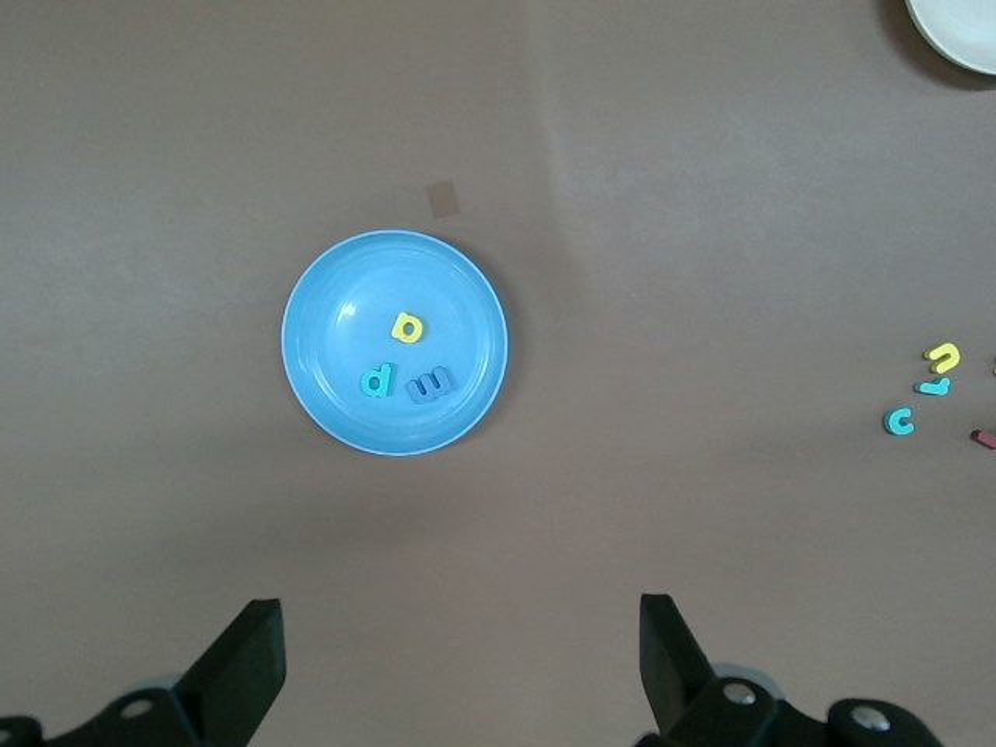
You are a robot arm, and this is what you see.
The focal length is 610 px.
(1) How far must you still advance to be level with the blue plate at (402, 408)? No need to be exact. Spell it out.
Solution: thirty-nine centimetres
(2) For alignment with the blue plate, would you move the gripper left or right?
Solution: left
